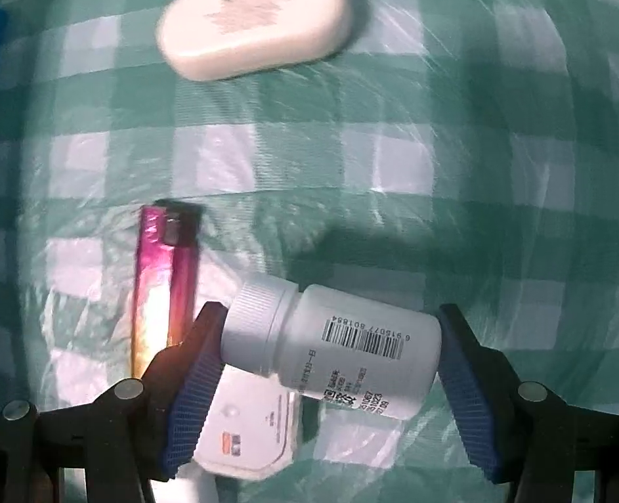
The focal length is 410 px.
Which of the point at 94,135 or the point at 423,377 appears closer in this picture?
the point at 423,377

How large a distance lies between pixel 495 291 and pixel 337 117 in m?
0.095

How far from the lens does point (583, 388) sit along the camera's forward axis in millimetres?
150

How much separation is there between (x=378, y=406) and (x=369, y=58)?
127 millimetres

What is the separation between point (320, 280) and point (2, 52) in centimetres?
22.0

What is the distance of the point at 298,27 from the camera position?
12.4cm

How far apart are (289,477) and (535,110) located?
19.4cm

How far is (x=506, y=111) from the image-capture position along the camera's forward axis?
0.144m

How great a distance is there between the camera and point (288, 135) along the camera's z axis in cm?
15.4

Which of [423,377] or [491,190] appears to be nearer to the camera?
[423,377]

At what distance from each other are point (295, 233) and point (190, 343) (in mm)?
74

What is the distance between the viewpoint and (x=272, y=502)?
169mm

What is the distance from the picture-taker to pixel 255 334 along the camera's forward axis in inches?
3.96

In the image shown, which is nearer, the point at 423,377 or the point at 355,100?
the point at 423,377

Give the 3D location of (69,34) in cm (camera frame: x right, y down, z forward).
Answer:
(-12.5, -10.6, 15.8)

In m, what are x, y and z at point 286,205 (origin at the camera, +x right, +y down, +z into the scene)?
(-0.009, -0.018, 0.156)

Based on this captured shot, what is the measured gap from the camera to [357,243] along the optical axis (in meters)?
0.155

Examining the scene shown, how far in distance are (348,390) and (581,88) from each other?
6.19 inches

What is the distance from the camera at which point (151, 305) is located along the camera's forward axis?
0.506 ft

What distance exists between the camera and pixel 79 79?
0.524ft

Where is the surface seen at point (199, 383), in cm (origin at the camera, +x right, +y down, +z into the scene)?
(-2.6, 3.1, 8.8)
